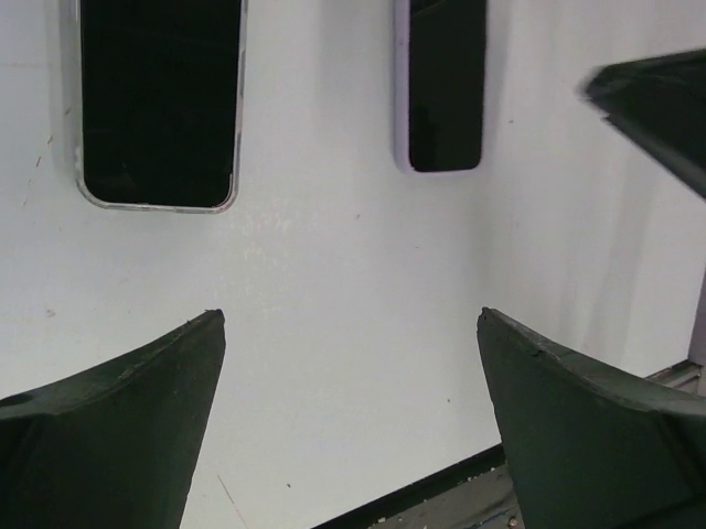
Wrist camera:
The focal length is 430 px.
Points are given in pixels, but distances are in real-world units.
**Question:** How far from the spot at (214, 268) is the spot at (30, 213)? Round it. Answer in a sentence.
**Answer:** The Euclidean distance from the spot at (30, 213) to the spot at (214, 268) measures 9 cm.

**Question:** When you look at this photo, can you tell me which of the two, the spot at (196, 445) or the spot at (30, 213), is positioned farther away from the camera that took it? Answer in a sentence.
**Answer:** As for the spot at (196, 445) and the spot at (30, 213), the farther away is the spot at (30, 213).

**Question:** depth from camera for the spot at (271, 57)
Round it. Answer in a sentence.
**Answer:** The distance from the camera to the spot at (271, 57) is 24 cm.

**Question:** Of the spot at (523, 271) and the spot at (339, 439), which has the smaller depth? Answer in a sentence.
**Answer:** Of the spot at (523, 271) and the spot at (339, 439), the one in front from the camera's view is the spot at (339, 439).

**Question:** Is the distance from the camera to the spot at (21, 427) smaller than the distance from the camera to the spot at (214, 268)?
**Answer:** yes

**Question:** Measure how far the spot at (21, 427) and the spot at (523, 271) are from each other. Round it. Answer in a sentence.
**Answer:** The distance separating the spot at (21, 427) and the spot at (523, 271) is roughly 39 cm.

